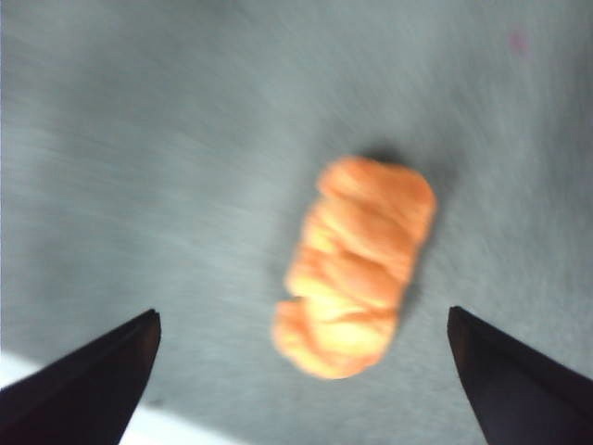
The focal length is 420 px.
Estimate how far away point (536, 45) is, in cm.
21.6
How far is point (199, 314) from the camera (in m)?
0.264
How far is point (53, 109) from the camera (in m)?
0.303
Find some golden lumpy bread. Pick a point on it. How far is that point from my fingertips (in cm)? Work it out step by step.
Where the fingertips would meet: pixel (307, 321), depth ~ 12.3 cm
Golden lumpy bread: pixel (367, 226), depth ~ 20.0 cm
Forward = object depth - fingertip depth = 20.0 - 12.3 = 7.7 cm
Right of the fingertips ~ 2.9 cm
Down from the fingertips ~ -2.7 cm
Distance = sqrt(forward**2 + right**2 + down**2) = sqrt(7.7**2 + 2.9**2 + (-2.7)**2) = 8.7 cm
